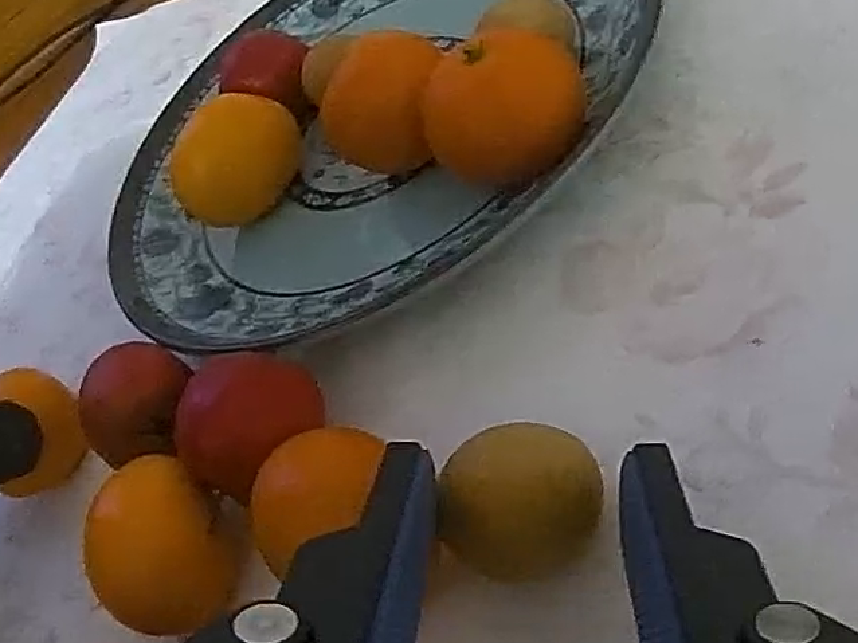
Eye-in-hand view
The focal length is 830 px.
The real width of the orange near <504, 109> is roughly 3.6cm.
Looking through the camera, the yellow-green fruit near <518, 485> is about 12.2cm away.
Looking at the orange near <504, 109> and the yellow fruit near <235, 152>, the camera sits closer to the orange.
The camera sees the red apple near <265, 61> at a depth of 23.0cm.
